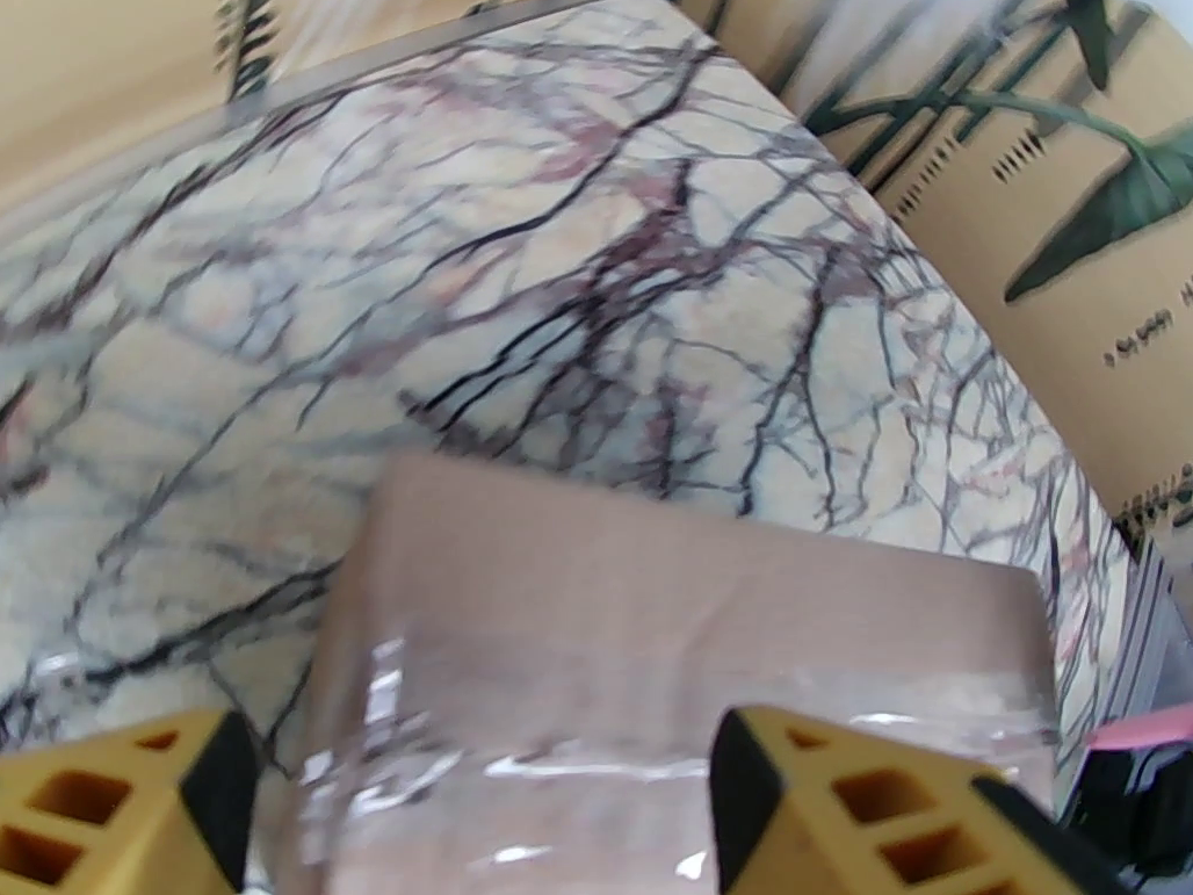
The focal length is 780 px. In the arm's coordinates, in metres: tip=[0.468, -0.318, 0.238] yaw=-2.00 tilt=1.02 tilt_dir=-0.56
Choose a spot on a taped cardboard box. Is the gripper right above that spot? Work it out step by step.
Taped cardboard box: pixel (534, 655)
Going straight down, the gripper lands at: (387, 740)
Offset right in the picture ≈ 0.030 m
Offset up in the picture ≈ 0.018 m
Picture right, in the arm's axes = (cos(yaw), sin(yaw)) = (cos(-2.00), sin(-2.00)) = (-0.416, -0.909)
Picture up, in the arm's axes = (-sin(yaw), cos(yaw)) = (0.909, -0.416)
Move = offset right × picture right + offset up × picture up = 0.030 × (-0.416, -0.909) + 0.018 × (0.909, -0.416) = (0.004, -0.035) m
New position = tip + move = (0.468, -0.318) + (0.004, -0.035) = (0.472, -0.353) m
Distance to move = √(0.004² + (-0.035)²) = 0.035 m
Lined up (within 0.02 m)? 0.035 ≥ 0.02, so no
